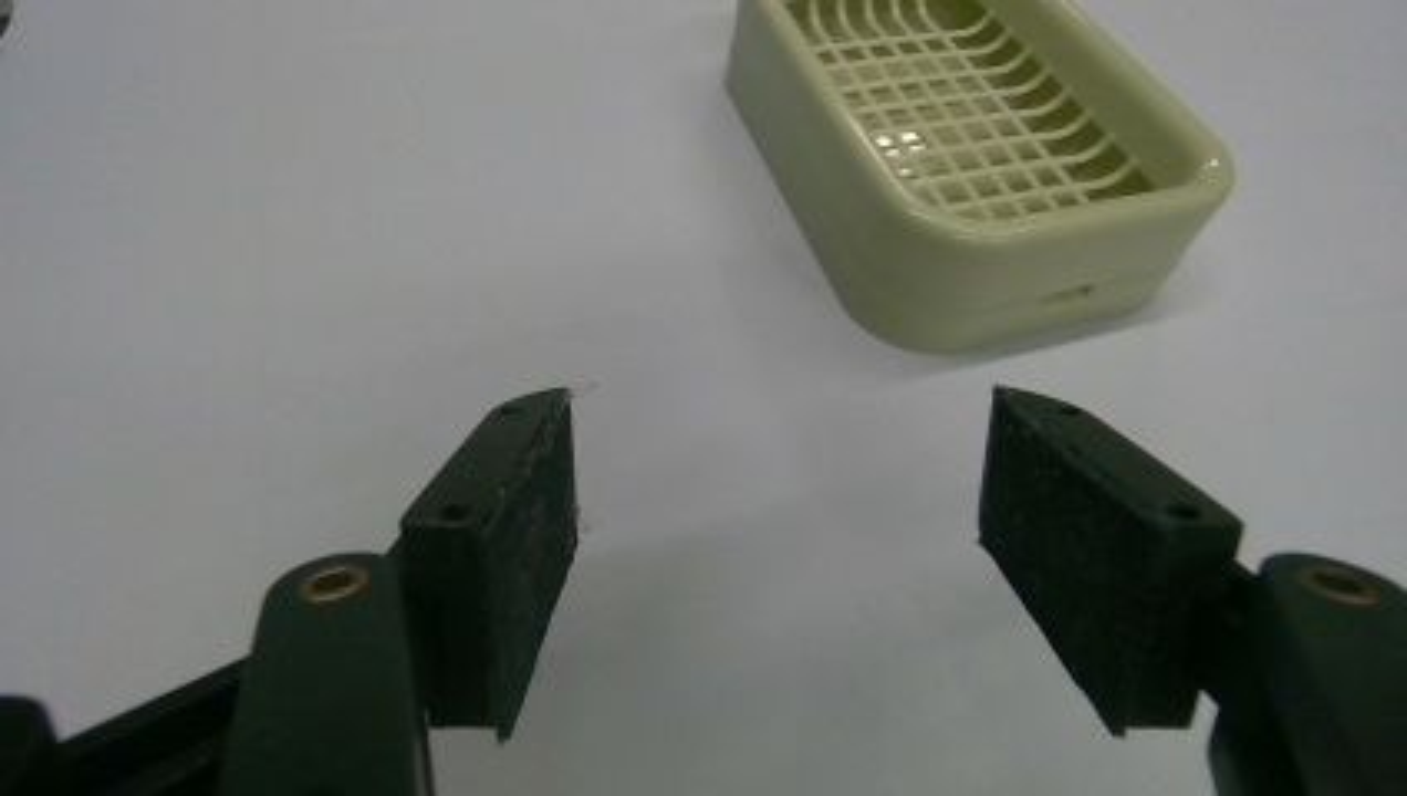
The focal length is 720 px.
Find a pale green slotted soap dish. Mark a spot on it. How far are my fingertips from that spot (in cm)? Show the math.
Where the fingertips would meet: at (765, 446), depth ≈ 11.4 cm
Pale green slotted soap dish: at (1003, 177), depth ≈ 17.4 cm
Ahead = object depth − fingertip depth = 17.4 − 11.4 = 6.0 cm
Right of the fingertips ≈ 6.3 cm
Down from the fingertips ≈ -6.1 cm
Distance = √(ahead² + right² + down²) = √(6.0² + 6.3² + (-6.1)²) = 10.6 cm
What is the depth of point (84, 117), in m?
0.187
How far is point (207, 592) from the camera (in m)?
0.123
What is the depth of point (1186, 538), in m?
0.065
